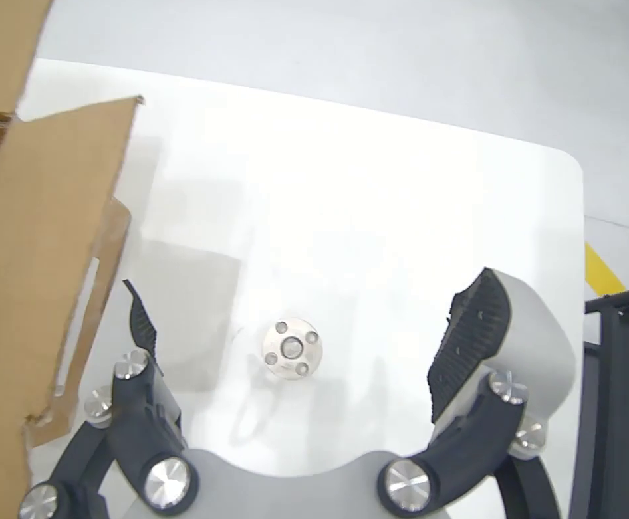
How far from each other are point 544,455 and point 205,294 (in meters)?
0.372

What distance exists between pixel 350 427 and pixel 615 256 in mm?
1202

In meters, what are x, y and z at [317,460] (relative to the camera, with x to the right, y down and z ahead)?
(0.001, 0.188, 0.289)

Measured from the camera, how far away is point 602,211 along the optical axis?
105.8 centimetres

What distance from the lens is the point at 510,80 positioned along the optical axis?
1212 mm

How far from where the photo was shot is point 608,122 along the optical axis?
116.7 cm

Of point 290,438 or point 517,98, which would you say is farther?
point 517,98

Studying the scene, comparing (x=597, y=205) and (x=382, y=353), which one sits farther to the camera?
(x=597, y=205)

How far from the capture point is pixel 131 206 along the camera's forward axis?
349 mm

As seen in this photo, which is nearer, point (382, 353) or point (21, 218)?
point (21, 218)

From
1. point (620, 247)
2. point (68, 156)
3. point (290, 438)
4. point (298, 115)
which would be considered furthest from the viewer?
point (620, 247)

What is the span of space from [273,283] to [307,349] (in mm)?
79

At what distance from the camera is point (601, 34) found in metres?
1.301

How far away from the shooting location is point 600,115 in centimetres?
117.5

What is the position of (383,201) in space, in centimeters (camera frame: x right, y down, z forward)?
(7.4, -6.4, 35.7)

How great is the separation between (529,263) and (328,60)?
119.0cm

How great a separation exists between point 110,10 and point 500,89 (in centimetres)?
166.3

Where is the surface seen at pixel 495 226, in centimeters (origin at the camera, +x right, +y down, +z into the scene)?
(19.7, -3.7, 35.4)

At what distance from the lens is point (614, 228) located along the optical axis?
3.418ft

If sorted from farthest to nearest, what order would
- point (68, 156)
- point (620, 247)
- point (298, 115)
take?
point (620, 247) > point (298, 115) > point (68, 156)

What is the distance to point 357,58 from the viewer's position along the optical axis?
1.228 m

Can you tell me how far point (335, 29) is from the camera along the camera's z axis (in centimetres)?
127.1

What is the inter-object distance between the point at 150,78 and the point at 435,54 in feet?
4.045
